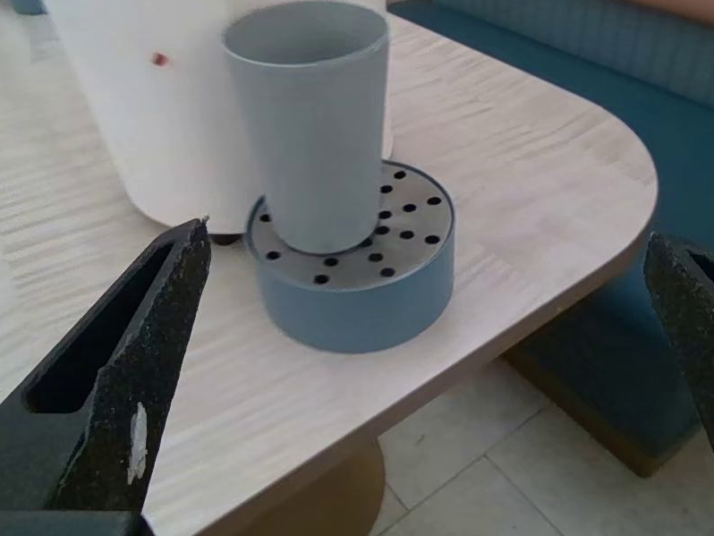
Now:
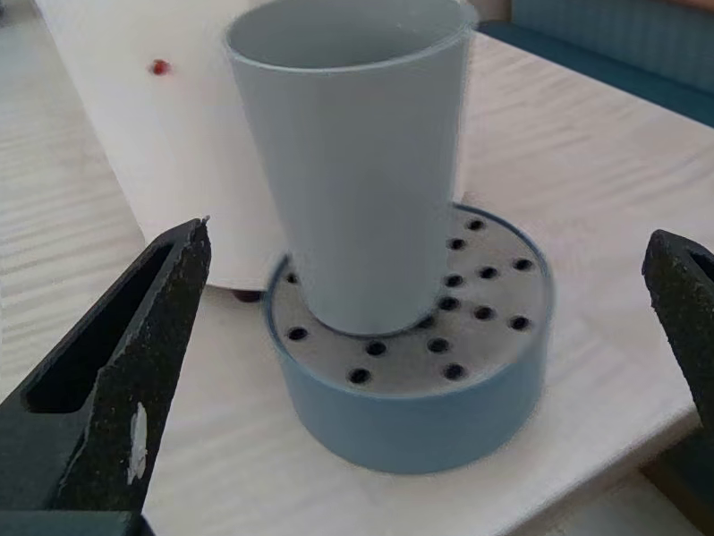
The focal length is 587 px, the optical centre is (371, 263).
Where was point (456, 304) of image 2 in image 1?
[387, 230]
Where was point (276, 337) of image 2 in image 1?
[257, 258]
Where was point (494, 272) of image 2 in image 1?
[413, 207]
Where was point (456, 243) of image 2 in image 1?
[386, 188]
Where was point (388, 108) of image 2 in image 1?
[336, 89]
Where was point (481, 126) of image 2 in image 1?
[404, 100]
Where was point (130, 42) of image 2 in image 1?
[132, 39]
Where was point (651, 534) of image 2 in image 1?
[565, 453]
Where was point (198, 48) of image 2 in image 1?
[192, 45]
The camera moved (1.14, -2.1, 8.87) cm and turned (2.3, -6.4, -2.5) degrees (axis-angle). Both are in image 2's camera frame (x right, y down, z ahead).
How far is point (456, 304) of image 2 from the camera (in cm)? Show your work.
In image 1: (387, 230)
Lens distortion: small
With the camera's turn undone = (387, 230) rotated by (-2.3, 6.4, 2.5) degrees = (454, 256)
Disparity in y = 256 − 304 = -48 px
Pixels from centre = 256 − 263 = -7 px
Depth = (focal length × move down − pixels from centre × move ahead) ÷ disparity = (587 × (-2.1) − (-7) × 8.87) ÷ (-48) = (-1232.7 − (-62.09)) ÷ (-48) = -1170.61 ÷ (-48) = 24.4 cm
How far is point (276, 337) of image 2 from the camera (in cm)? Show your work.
In image 1: (257, 258)
Lens distortion: small
With the camera's turn undone = (257, 258) rotated by (-2.3, 6.4, 2.5) degrees = (324, 278)
Disparity in y = 278 − 337 = -59 px
Pixels from centre = 278 − 263 = 15 px
Depth = (focal length × move down − pixels from centre × move ahead) ÷ disparity = (587 × (-2.1) − 15 × 8.87) ÷ (-59) = (-1232.7 − 133.05) ÷ (-59) = -1365.75 ÷ (-59) = 23.1 cm
